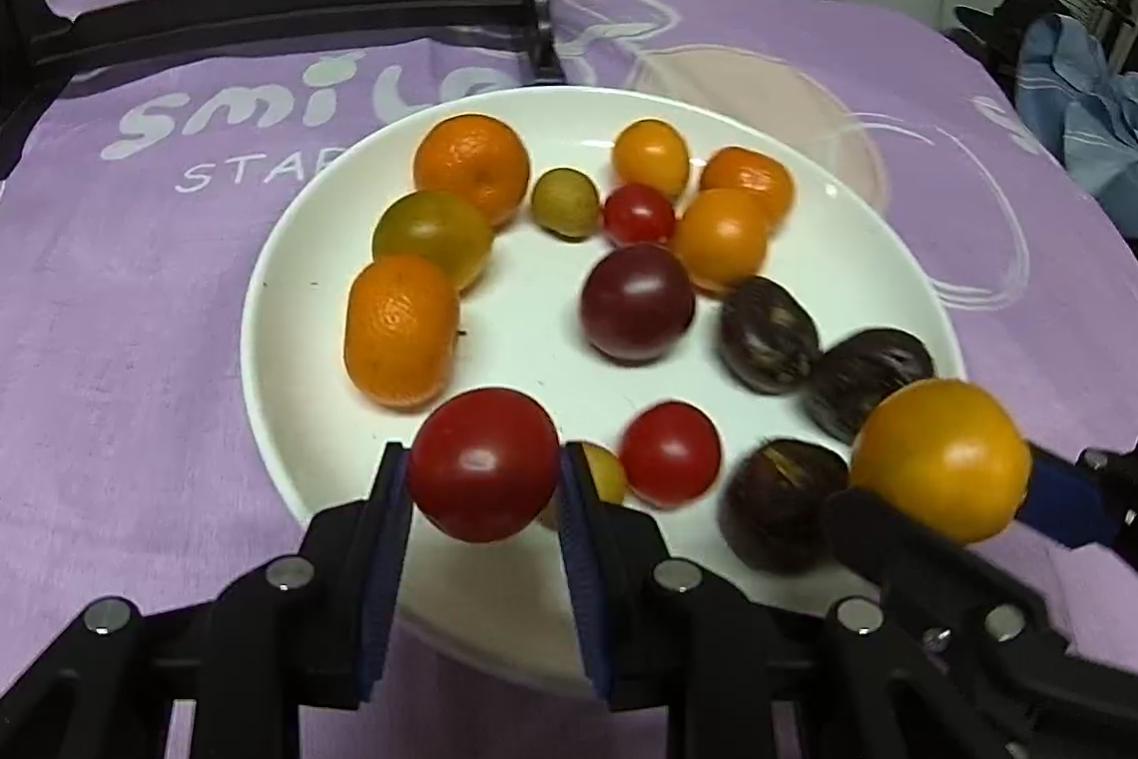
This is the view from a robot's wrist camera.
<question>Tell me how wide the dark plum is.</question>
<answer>1.6 inches</answer>
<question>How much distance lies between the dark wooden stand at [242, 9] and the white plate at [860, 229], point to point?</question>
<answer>13.9 inches</answer>
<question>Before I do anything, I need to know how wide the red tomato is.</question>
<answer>1.2 inches</answer>
